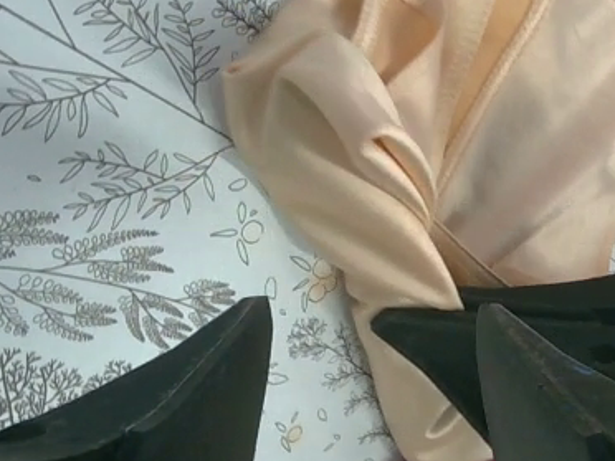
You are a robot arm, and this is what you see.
The 3D distance between the spot at pixel [589, 392] and the spot at pixel [101, 299] comes to 143mm.
Straight-line distance, the spot at pixel [114, 435] to the spot at pixel [190, 323]: 138mm.
The distance from the spot at pixel [114, 362] to the spot at pixel [255, 427] is 82mm.
The camera is separated from the spot at pixel [589, 392] by 87mm.
